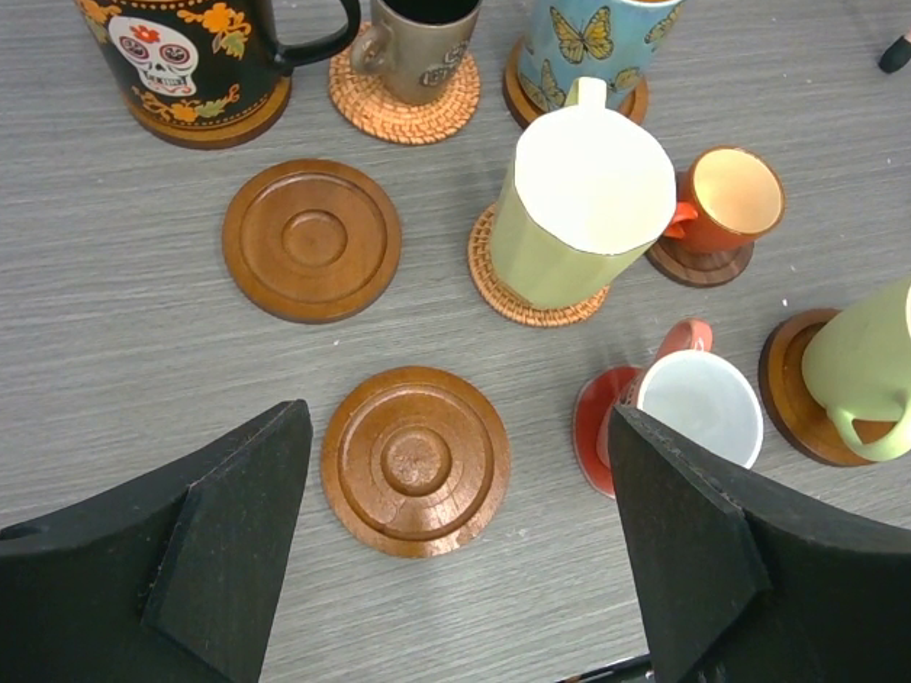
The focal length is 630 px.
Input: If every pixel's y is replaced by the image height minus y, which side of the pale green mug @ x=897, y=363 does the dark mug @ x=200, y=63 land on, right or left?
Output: left
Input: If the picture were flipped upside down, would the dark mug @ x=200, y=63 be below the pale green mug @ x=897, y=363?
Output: yes
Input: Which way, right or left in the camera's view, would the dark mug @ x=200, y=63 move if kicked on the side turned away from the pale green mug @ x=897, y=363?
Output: right
